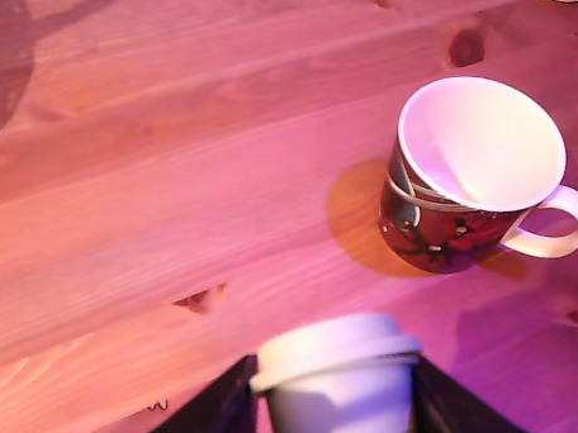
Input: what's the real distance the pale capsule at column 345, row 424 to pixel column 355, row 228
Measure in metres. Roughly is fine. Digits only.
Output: 0.24
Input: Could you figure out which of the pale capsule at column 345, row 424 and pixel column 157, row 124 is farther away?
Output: pixel column 157, row 124
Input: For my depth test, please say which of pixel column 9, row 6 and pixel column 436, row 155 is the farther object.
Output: pixel column 9, row 6
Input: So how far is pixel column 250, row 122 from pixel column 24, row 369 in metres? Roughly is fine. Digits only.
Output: 0.19
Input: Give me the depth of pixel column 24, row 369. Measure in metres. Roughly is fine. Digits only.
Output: 0.28
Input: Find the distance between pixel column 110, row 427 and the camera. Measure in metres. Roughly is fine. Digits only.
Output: 0.27
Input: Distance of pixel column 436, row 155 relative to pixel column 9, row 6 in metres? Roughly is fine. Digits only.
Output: 0.30
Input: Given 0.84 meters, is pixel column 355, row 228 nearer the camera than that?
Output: Yes
